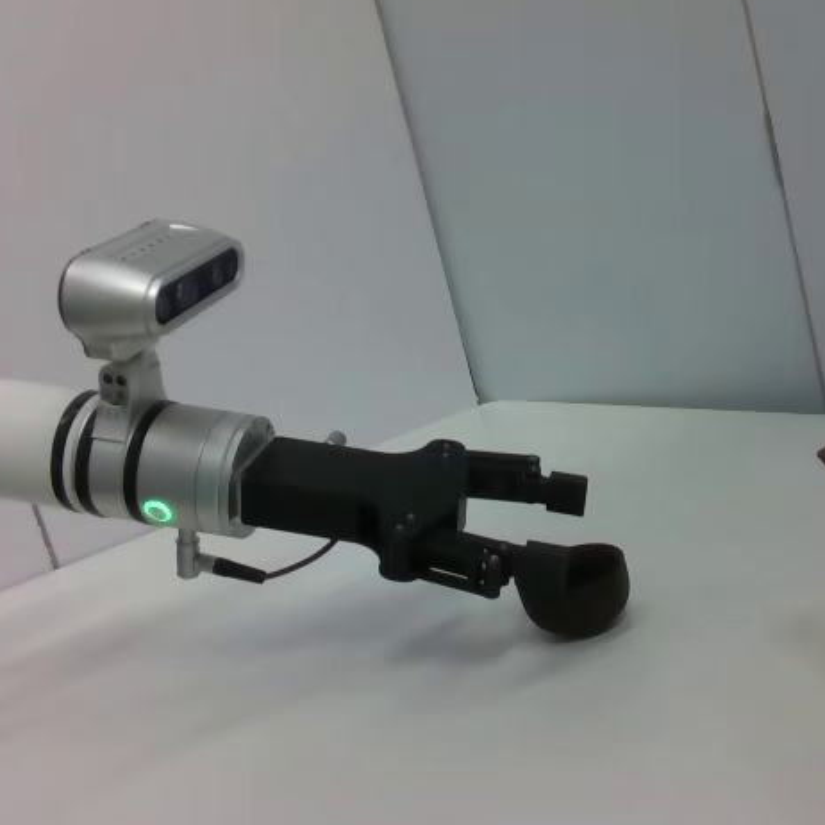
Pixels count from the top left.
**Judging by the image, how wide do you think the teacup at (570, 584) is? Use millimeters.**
50 millimeters.

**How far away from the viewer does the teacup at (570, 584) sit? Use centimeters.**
46.2 centimeters.

